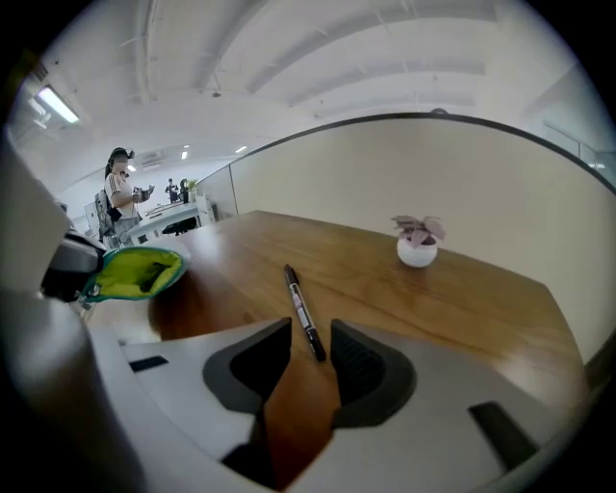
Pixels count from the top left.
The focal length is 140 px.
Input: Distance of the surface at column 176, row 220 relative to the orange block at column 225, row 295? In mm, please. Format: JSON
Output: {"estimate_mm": null}
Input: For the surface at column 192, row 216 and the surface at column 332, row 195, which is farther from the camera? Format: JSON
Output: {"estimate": "surface at column 192, row 216"}
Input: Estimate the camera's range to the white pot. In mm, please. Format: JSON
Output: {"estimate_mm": 175}
